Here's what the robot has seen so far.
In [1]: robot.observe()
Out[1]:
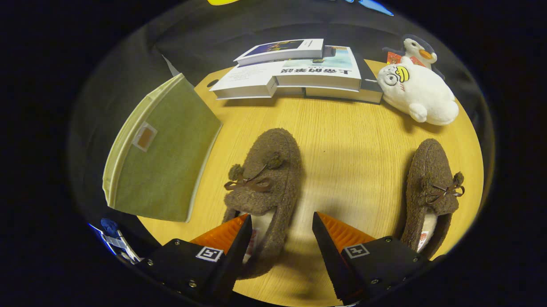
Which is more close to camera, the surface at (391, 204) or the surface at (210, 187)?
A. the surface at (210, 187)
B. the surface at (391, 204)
B
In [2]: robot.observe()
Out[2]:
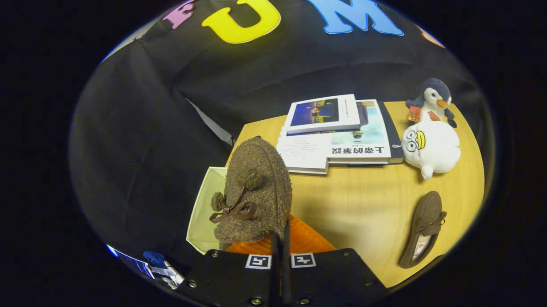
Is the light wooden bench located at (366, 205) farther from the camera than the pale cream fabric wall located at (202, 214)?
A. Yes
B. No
B
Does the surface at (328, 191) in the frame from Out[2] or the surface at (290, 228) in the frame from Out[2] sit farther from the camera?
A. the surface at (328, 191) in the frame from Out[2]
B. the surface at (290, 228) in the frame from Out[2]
A
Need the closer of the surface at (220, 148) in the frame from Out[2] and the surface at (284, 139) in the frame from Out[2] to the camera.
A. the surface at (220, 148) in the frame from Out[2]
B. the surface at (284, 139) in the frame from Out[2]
B
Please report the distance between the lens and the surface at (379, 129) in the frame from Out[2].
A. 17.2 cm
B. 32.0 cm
B
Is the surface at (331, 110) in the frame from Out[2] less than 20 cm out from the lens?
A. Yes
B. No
B
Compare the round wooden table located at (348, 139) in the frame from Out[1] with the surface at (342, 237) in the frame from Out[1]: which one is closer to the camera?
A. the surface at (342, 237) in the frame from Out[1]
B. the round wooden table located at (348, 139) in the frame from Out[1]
A
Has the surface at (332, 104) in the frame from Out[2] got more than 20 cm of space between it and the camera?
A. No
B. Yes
B
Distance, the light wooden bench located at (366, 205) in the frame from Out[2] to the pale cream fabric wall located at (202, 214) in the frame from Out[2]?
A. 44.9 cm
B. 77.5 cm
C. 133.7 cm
A
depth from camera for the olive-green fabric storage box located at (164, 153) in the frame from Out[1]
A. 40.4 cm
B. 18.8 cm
B
